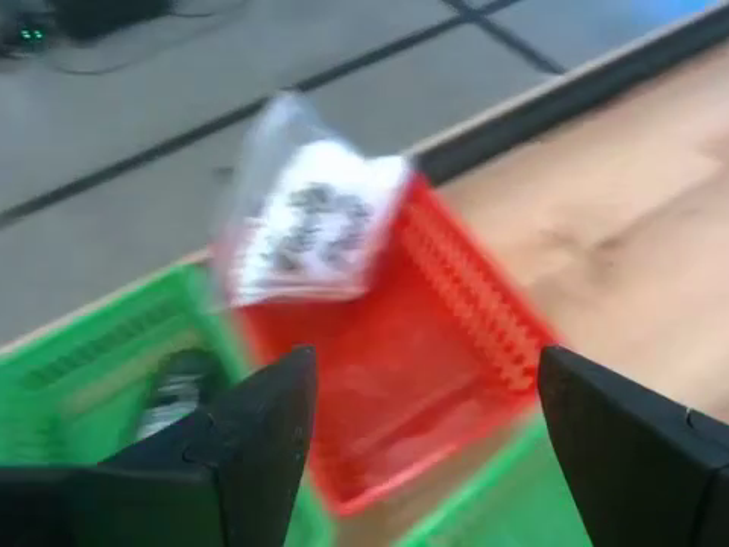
Farther from the gripper's fingertips: the green bin at (70,380) or the white printed packet at (306,221)?
Answer: The green bin.
Which horizontal direction does the green bin at (70,380) take toward the red bin at (435,357) in this image, right or left?
Answer: Right.
To reach the red bin at (435,357) in this image, which way should the white printed packet at (306,221) go vertically?
Answer: Down.
If we drive the gripper forward 270 mm, do the fingertips stop short of the point where they'd be even with the red bin at (435,357)? Write 1 for yes and 0 for no.
Answer: 0
